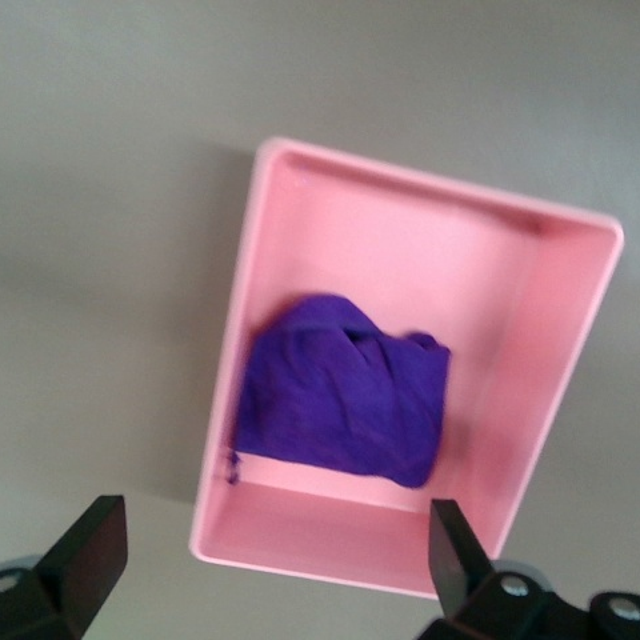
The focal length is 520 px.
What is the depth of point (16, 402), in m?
0.47
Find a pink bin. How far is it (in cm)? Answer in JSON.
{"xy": [503, 274], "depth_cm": 43.8}
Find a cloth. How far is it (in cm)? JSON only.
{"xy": [343, 396], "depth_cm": 43.7}
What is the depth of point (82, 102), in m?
0.40
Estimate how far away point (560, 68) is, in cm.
39.3
